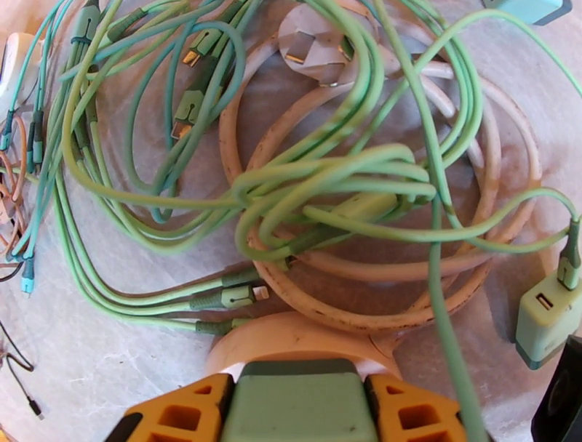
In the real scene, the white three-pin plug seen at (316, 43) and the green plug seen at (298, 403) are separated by 115 millimetres, point to point.
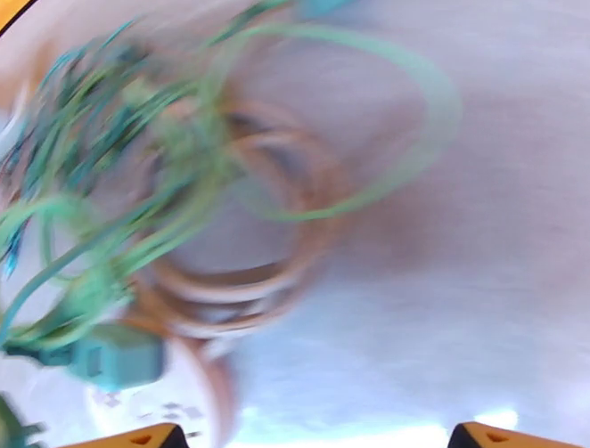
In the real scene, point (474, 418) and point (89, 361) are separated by 202 millimetres, point to point.
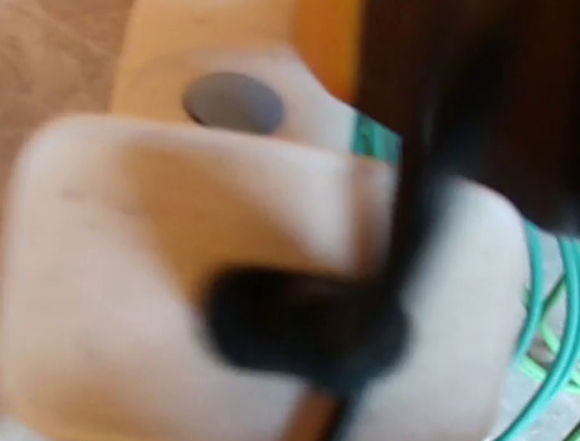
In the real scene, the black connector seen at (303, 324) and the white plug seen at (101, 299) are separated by 20 millimetres, point to point.
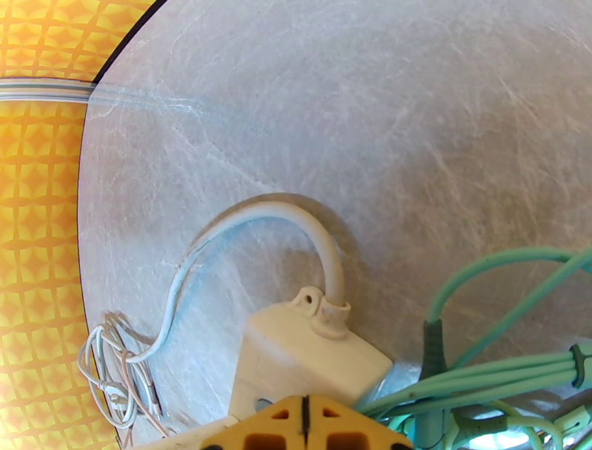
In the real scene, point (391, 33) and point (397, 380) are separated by 147 millimetres, point to point.
